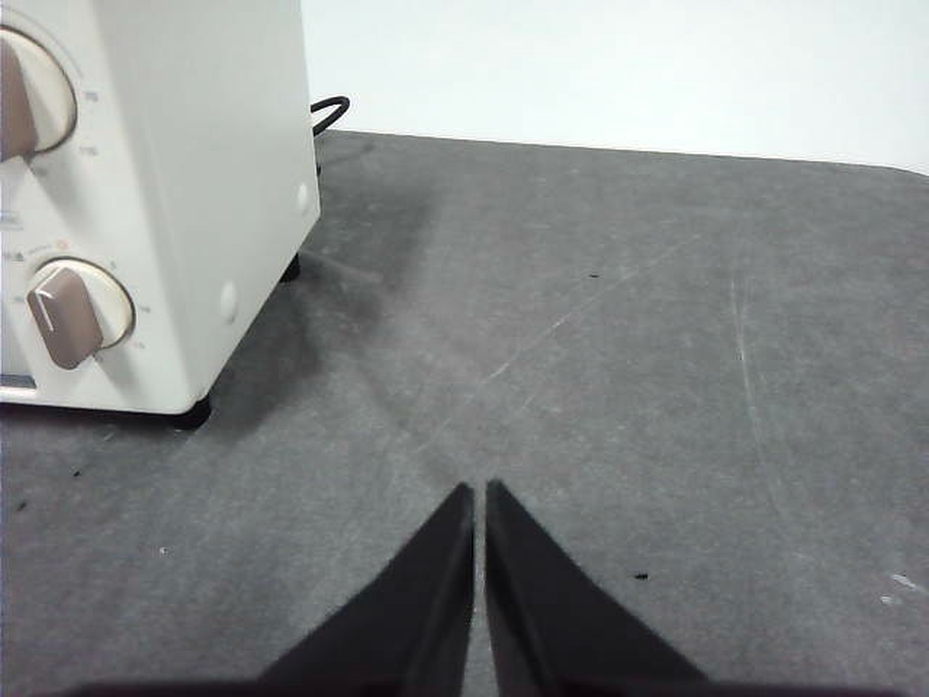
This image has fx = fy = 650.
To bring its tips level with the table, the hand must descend 111 mm.
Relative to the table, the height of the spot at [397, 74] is 59 mm.
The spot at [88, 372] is 46 mm above the table.
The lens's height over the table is 205 mm.
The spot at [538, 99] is 44 mm above the table.
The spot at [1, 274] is 87 mm above the table.
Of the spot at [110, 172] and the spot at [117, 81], the spot at [110, 172] is lower.
